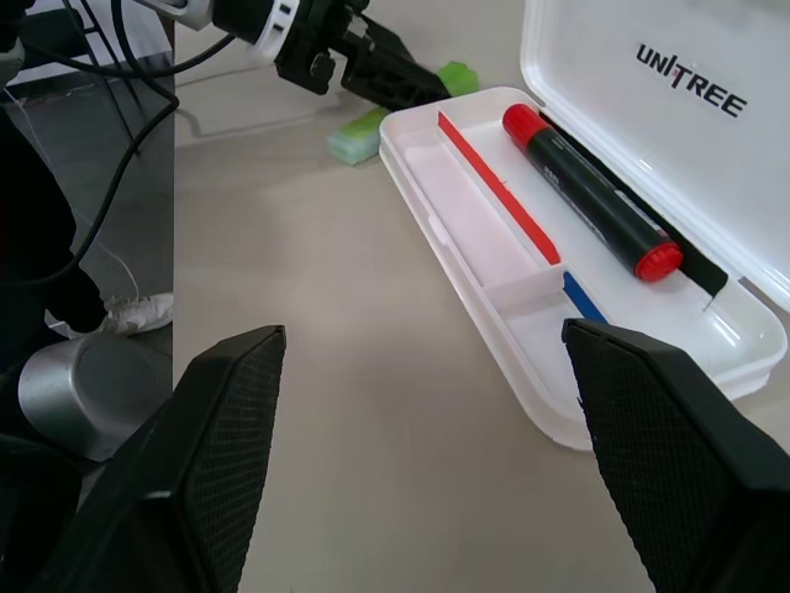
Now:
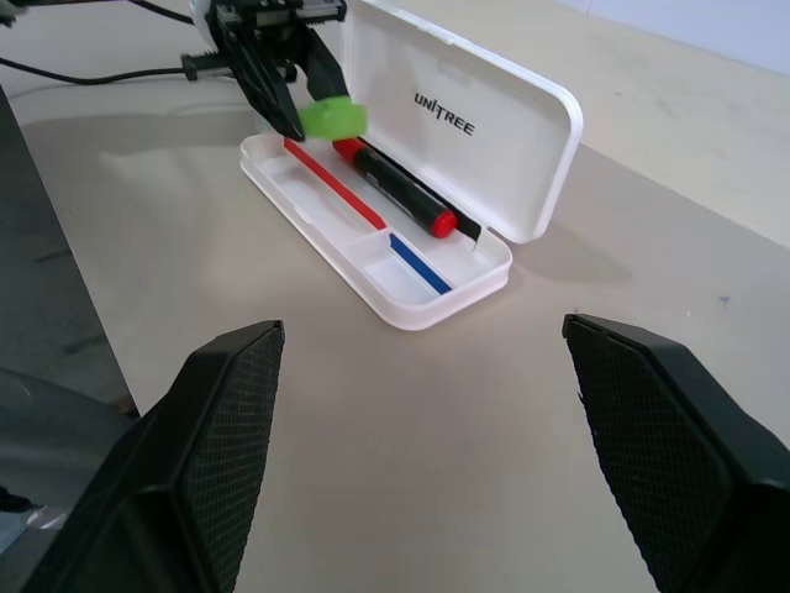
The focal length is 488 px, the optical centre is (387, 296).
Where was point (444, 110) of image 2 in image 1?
[690, 73]
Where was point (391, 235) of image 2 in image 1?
[566, 274]
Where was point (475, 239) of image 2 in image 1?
[713, 292]
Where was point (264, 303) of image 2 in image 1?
[363, 358]
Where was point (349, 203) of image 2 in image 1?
[512, 214]
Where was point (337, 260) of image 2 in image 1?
[476, 305]
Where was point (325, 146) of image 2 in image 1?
[492, 125]
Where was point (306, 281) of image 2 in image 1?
[428, 330]
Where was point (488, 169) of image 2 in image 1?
[761, 180]
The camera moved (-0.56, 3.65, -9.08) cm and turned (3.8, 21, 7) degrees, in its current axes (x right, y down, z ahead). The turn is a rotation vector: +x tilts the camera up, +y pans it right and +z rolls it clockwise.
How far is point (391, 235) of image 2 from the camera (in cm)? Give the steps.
Match in image 1: (566, 274)
Lens distortion: small
Corrected for the turn = (566, 274) rotated by (-3.8, -21, -7) degrees = (378, 297)
Shift in y = 297 - 235 = 62 px
Pixels from centre = 297 - 296 = 1 px
Depth = (focal length * move down - pixels from centre * move ahead) / shift = (488 * 3.65 - 1 * (-9.08)) / 62 = (1781.2 - (-9.08)) / 62 = 1790.28 / 62 = 28.9 cm
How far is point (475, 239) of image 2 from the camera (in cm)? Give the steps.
Match in image 1: (713, 292)
Lens distortion: small
Corrected for the turn = (713, 292) rotated by (-3.8, -21, -7) degrees = (497, 299)
Shift in y = 299 - 239 = 60 px
Pixels from centre = 299 - 296 = 3 px
Depth = (focal length * move down - pixels from centre * move ahead) / shift = (488 * 3.65 - 3 * (-9.08)) / 60 = (1781.2 - (-27.24)) / 60 = 1808.44 / 60 = 30.1 cm
